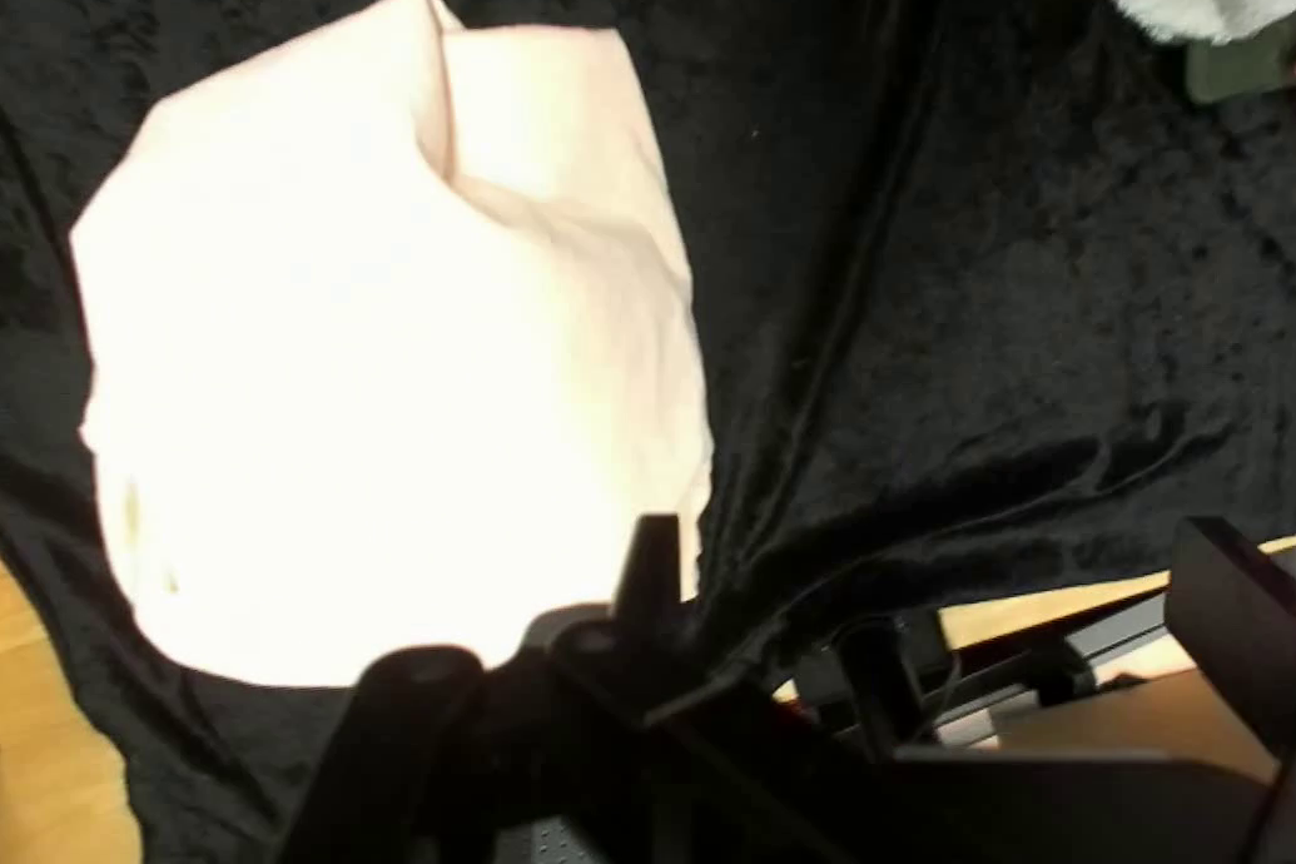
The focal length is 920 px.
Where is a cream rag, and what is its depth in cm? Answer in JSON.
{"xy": [376, 375], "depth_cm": 30.7}
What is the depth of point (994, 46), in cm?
34.0
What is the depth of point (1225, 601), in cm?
14.1
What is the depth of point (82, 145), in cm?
31.9
